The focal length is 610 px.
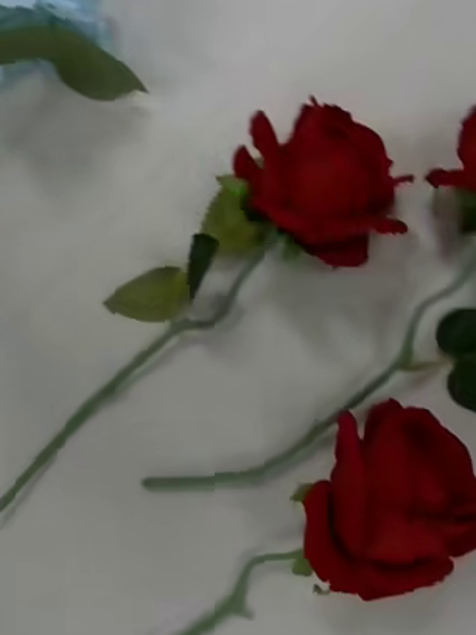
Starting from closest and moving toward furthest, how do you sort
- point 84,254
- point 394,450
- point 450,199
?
point 394,450 → point 450,199 → point 84,254

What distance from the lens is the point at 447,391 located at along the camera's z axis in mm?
301

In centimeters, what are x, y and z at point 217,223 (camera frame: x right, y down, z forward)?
(-1.2, -5.4, 36.3)

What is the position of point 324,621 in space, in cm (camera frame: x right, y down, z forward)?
(4.4, 15.5, 29.8)

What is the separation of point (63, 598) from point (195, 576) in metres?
0.086

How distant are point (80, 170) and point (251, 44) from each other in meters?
0.135

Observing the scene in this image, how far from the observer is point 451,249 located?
316 mm

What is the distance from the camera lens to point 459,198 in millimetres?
315

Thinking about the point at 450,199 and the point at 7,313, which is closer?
the point at 450,199

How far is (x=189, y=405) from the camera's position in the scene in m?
0.350

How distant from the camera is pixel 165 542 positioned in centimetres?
33.8

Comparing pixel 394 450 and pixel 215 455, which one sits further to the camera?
pixel 215 455

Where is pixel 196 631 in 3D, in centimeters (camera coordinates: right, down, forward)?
(-2.2, 17.0, 32.1)

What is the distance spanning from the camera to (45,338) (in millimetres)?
395

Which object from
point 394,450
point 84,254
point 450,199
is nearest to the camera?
point 394,450

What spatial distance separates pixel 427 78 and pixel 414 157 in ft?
0.153

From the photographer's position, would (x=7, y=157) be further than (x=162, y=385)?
Yes

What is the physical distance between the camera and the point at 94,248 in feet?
1.301

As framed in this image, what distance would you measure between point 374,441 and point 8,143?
13.08 inches

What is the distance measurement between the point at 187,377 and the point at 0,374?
132 millimetres

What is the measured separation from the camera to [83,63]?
398 millimetres

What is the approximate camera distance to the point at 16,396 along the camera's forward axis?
0.395 meters

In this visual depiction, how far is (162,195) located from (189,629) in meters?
0.253
